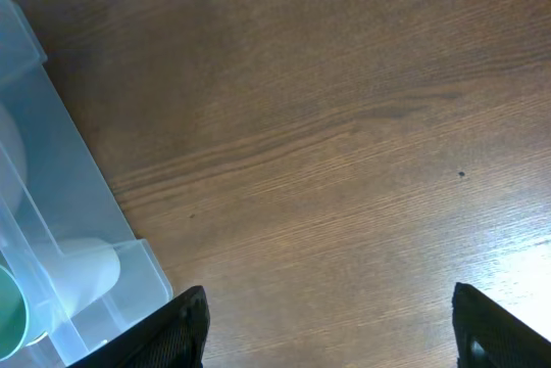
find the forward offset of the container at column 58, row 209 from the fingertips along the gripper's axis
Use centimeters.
22.5 centimeters in the pointing direction.

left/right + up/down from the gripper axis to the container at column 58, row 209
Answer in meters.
Move 0.276 meters left and 0.095 meters down.

